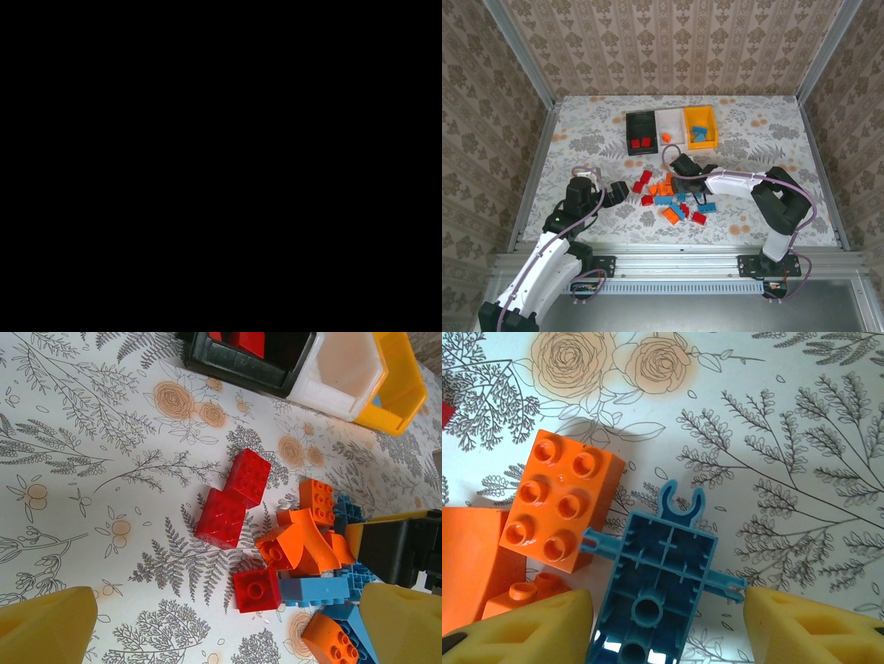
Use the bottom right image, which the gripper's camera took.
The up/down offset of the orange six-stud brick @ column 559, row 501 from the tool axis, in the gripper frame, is 1.1 in up.
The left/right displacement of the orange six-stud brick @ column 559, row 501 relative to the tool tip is 1.6 in to the left.
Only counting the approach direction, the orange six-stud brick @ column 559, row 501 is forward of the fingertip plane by 0.8 in.
